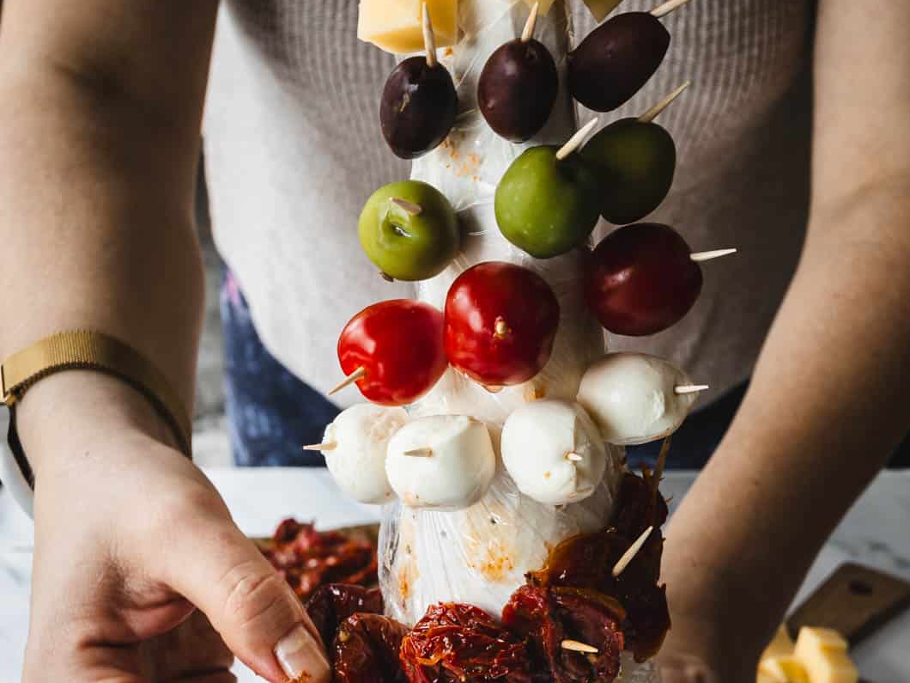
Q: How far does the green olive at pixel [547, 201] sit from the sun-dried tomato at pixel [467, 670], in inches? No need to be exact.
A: That's roughly 4 inches.
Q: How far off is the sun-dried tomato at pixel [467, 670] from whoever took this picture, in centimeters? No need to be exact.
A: The depth is 37 centimeters.
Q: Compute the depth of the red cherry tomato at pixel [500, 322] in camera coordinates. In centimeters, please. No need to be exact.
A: Somewhere near 35 centimeters.
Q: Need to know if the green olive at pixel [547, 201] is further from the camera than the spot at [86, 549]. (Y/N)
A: N
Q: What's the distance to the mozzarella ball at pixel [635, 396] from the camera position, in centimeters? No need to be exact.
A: Approximately 37 centimeters.
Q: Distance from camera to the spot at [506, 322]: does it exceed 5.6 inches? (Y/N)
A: Y
